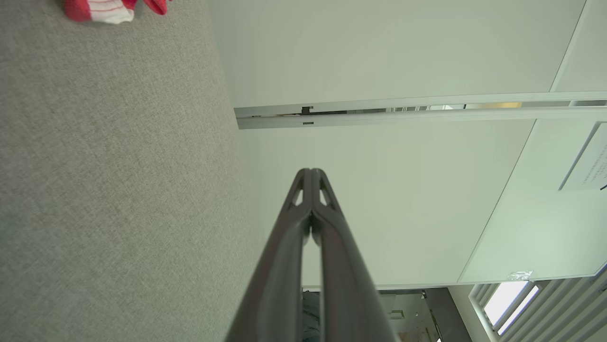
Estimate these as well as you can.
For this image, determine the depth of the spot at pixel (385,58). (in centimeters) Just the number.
63.4

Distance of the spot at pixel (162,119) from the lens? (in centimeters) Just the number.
21.7

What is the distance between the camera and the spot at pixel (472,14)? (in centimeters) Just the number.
56.1

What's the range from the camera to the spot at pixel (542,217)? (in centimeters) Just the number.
91.0

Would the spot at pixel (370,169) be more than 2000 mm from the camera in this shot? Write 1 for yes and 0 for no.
0

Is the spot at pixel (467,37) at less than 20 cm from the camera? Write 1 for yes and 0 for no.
0

